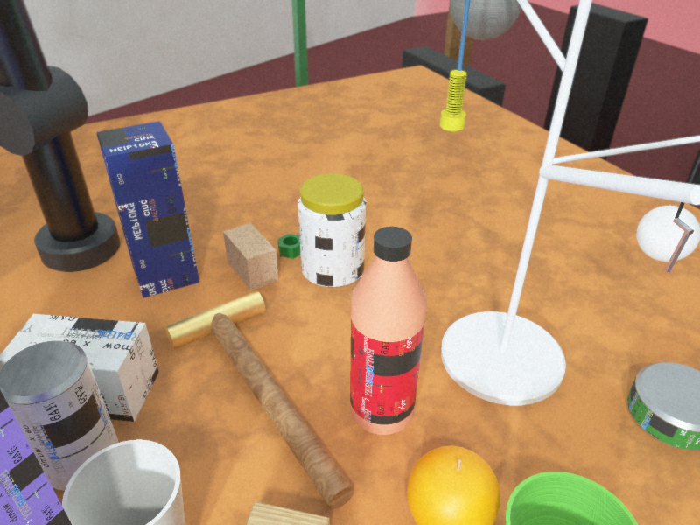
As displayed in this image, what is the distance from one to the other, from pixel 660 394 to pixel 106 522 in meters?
0.493

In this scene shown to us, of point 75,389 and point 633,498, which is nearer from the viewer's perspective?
point 75,389

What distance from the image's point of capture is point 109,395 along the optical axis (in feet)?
1.754

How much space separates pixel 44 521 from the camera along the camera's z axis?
12.89 inches

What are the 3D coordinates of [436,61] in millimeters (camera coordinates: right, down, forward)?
(329, -767, 2198)

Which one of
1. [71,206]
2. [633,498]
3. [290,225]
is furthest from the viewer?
[290,225]

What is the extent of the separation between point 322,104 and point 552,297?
2.276ft

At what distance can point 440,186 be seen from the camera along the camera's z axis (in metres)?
0.931

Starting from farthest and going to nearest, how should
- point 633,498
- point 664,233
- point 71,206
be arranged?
1. point 71,206
2. point 664,233
3. point 633,498

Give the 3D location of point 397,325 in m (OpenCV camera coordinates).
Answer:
(0.038, 0.051, 0.463)

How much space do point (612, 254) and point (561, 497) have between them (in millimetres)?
444

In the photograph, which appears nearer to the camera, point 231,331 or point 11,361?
point 11,361

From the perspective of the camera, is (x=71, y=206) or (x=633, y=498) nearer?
(x=633, y=498)

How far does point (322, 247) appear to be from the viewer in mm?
680

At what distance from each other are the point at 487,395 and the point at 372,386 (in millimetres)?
135

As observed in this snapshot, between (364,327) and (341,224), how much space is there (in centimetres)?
21.2

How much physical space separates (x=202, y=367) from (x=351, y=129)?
634 mm

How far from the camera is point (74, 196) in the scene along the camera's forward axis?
710 millimetres

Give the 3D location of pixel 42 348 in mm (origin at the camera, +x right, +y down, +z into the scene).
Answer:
(-248, 70, 465)

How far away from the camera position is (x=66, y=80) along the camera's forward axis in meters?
0.661

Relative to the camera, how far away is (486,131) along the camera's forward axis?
1105 millimetres

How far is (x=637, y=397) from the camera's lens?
0.551 metres

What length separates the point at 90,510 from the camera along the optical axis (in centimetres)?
40.8
